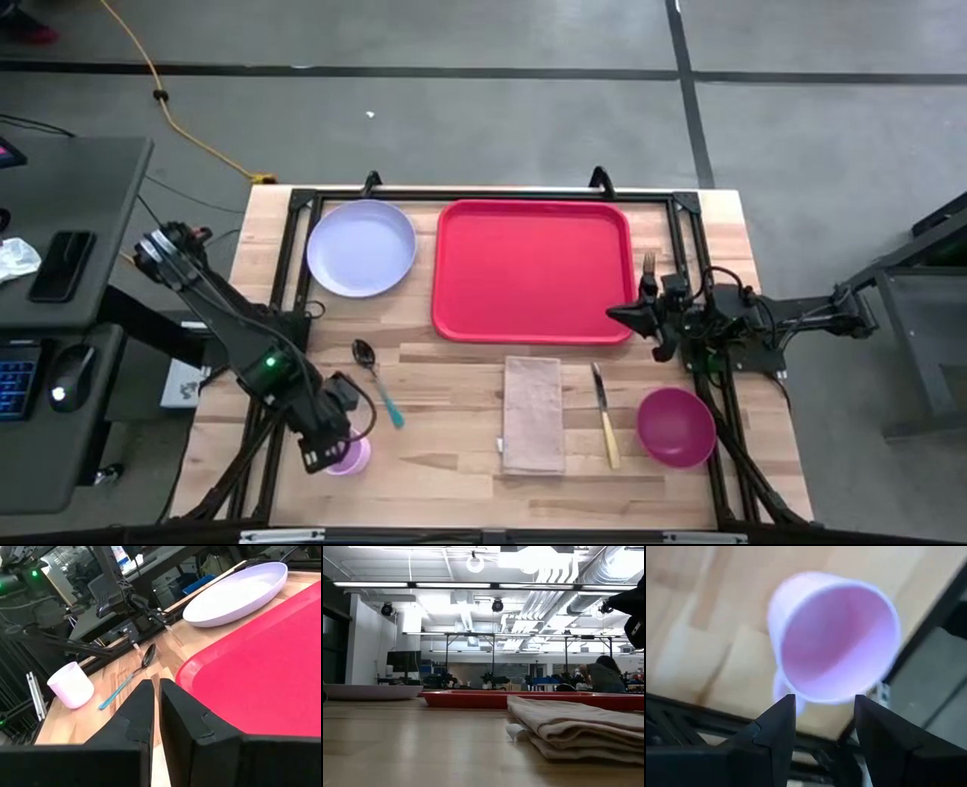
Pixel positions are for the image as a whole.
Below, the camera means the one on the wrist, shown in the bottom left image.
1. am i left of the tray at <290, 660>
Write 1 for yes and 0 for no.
1
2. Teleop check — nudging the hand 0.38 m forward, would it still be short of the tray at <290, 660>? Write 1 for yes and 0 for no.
0
